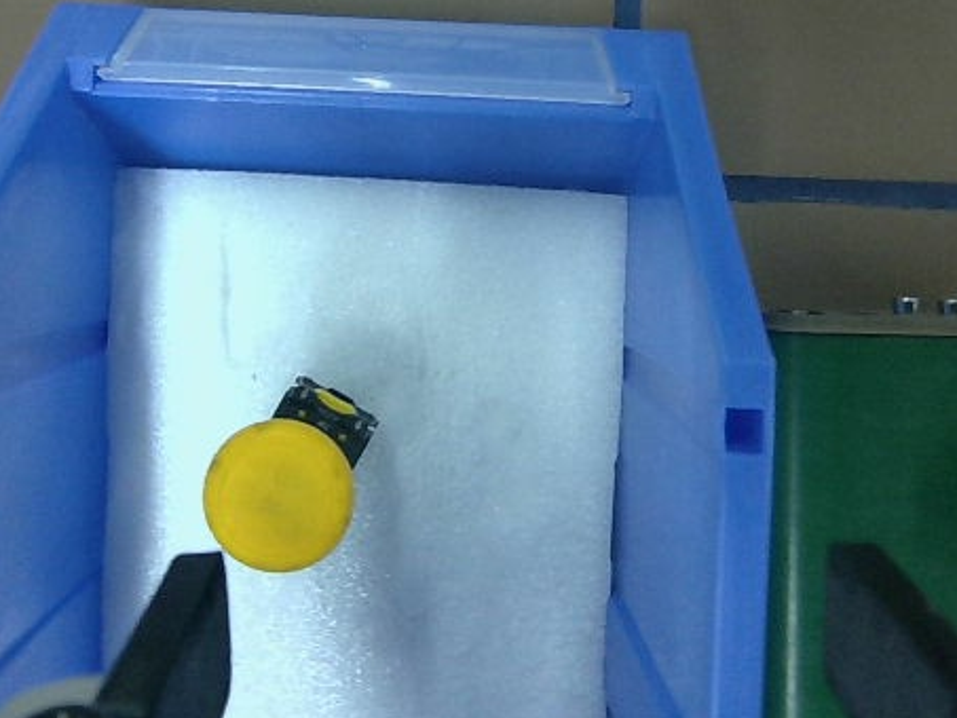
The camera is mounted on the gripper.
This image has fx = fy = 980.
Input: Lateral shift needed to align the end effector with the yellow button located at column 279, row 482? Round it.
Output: left by 5 cm
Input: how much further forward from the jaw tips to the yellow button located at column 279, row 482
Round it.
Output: 9 cm
